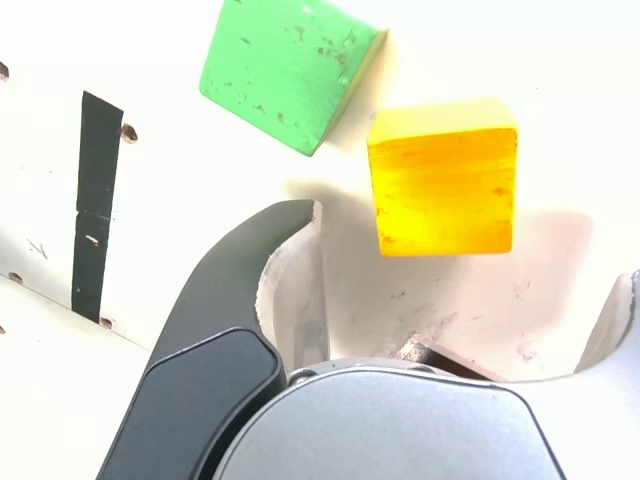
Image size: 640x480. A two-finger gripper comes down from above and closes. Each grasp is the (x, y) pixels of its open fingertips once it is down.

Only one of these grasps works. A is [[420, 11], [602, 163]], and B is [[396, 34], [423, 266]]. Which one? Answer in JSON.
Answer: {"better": "B", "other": "slips"}

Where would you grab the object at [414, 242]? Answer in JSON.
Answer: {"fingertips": [[351, 171], [535, 155]]}

